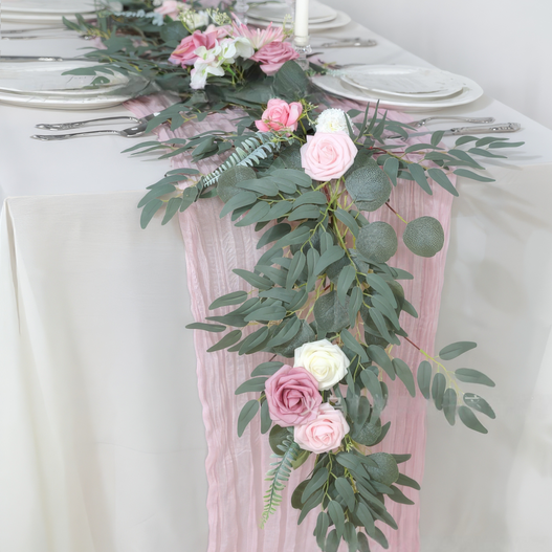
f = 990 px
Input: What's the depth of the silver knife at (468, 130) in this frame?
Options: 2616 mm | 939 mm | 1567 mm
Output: 1567 mm
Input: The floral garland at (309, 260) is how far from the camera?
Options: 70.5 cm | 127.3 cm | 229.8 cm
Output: 127.3 cm
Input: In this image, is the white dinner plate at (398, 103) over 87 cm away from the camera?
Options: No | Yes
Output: Yes
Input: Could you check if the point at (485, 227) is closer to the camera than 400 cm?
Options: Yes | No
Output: Yes
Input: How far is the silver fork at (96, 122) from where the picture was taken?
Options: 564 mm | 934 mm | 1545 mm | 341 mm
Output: 1545 mm
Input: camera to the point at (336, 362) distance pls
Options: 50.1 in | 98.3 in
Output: 50.1 in
